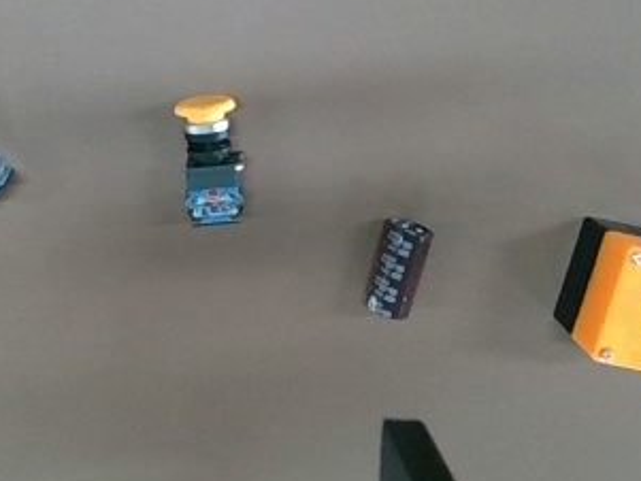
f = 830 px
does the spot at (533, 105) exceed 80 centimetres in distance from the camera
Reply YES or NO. NO
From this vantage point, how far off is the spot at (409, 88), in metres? Estimated at 0.543 metres.
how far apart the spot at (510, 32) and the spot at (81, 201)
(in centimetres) Somewhere around 30.1 centimetres.
